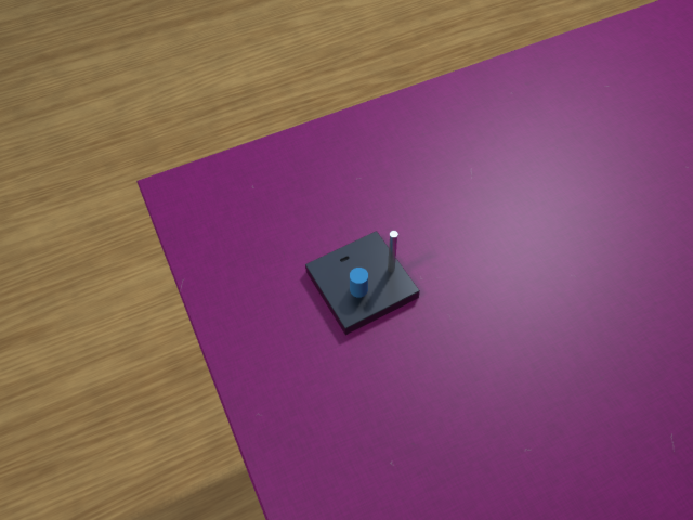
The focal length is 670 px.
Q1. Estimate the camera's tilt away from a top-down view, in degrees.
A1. 33

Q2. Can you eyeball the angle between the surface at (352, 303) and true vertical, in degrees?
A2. 90

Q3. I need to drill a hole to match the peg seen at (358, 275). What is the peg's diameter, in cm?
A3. 1.8

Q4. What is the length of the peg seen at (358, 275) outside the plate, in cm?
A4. 2.7

